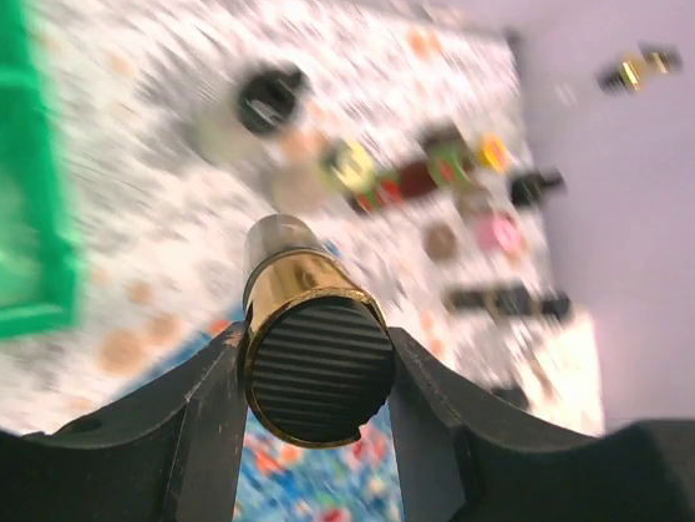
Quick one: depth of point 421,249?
The depth is 0.667 meters.

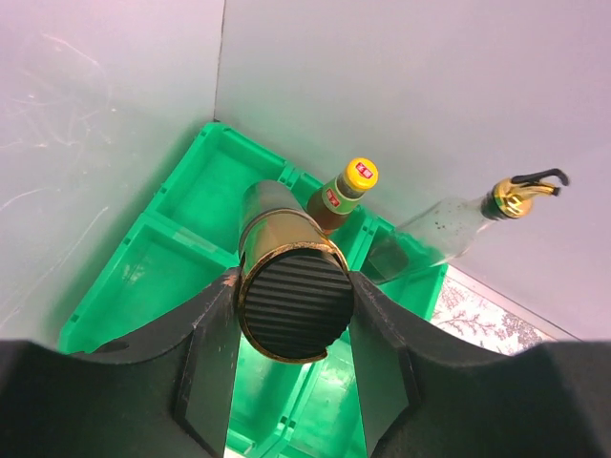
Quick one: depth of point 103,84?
The depth is 0.255 meters.

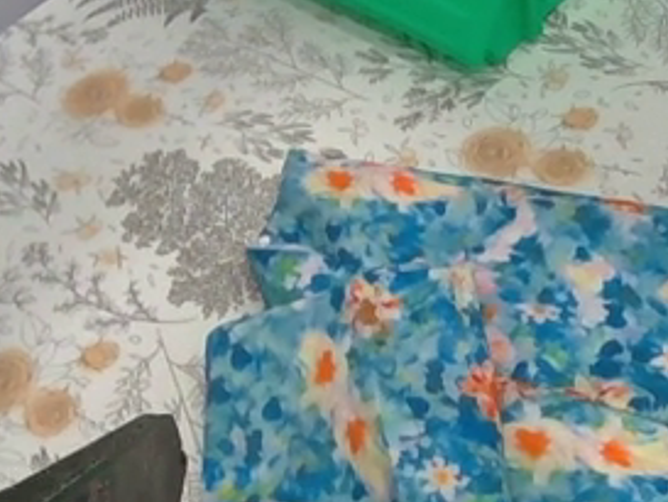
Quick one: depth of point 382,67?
The depth is 0.625 meters.

